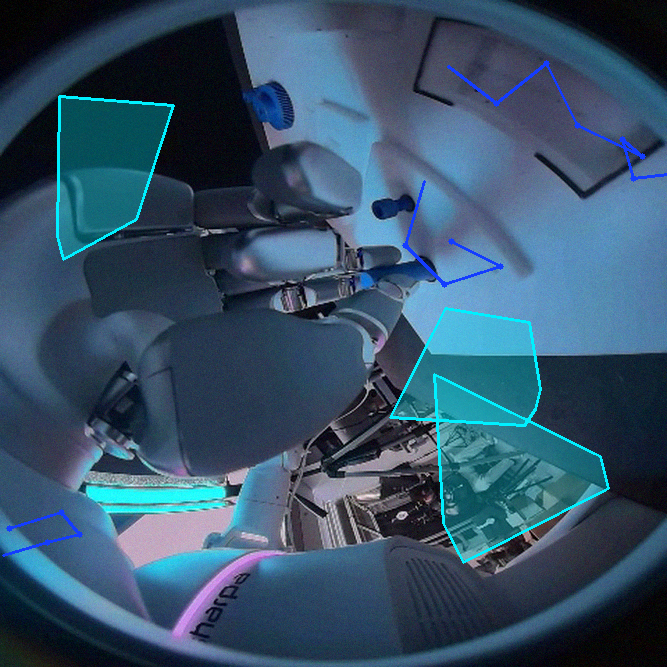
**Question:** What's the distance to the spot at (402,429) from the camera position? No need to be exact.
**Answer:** Roughly 0.70 m.

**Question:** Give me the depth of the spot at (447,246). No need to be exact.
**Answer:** Roughly 0.10 m.

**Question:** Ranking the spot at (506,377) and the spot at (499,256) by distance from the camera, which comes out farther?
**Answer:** The spot at (506,377).

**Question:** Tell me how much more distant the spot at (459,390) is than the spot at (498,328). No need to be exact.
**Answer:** Roughly 0.11 m.

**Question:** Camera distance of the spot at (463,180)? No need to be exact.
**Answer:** Roughly 0.07 m.

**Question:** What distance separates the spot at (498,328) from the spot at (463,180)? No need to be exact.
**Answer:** Roughly 0.10 m.

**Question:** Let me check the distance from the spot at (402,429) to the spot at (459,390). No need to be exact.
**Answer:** Roughly 0.59 m.

